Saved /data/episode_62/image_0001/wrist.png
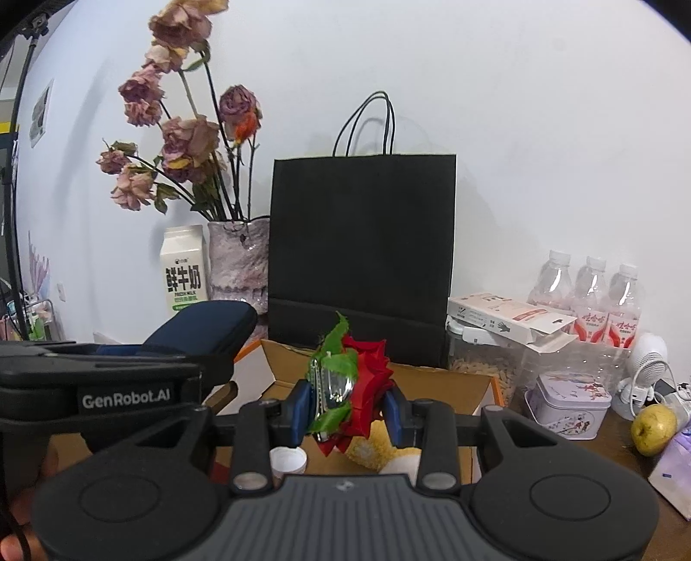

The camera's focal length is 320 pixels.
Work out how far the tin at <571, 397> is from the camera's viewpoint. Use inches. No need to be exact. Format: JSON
{"value_in": 12}
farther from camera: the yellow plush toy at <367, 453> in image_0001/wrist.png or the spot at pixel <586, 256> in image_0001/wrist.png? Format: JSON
{"value": "spot at pixel <586, 256> in image_0001/wrist.png"}
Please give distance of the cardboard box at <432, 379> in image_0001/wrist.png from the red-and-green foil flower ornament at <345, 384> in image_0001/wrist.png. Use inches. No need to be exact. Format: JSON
{"value_in": 11}
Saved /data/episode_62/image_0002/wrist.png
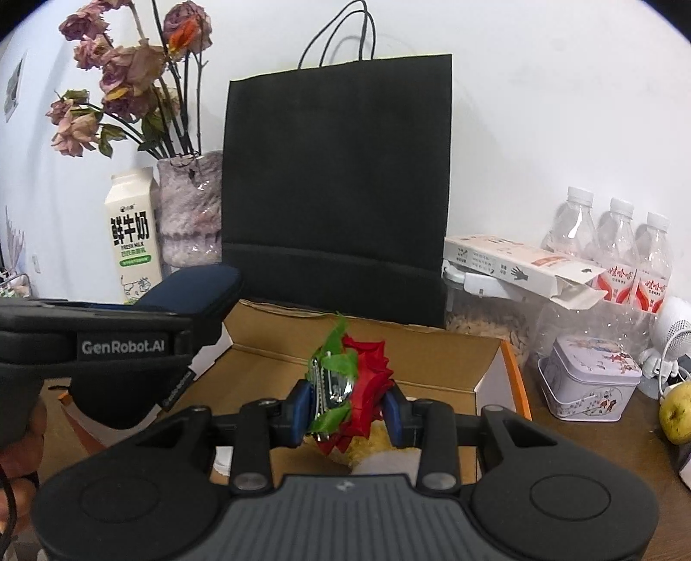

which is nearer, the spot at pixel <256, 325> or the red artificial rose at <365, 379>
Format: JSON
{"value": "red artificial rose at <365, 379>"}
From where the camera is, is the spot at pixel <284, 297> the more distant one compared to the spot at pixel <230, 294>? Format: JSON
{"value": true}
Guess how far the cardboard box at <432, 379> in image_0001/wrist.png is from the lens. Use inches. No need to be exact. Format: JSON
{"value_in": 15}
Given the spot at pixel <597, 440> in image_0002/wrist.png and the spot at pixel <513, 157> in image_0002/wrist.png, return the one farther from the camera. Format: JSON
{"value": "spot at pixel <513, 157> in image_0002/wrist.png"}
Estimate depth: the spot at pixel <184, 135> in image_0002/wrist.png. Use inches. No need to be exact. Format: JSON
{"value_in": 12}
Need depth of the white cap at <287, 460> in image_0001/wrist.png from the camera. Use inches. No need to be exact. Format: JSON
{"value_in": 12}
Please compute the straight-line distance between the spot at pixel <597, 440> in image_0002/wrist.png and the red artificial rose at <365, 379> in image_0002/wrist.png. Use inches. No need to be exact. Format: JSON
{"value_in": 11}
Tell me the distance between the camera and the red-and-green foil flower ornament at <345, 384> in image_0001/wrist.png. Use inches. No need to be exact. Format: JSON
{"value_in": 5}
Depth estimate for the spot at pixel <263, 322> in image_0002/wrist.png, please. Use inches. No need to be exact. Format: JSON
{"value_in": 14}
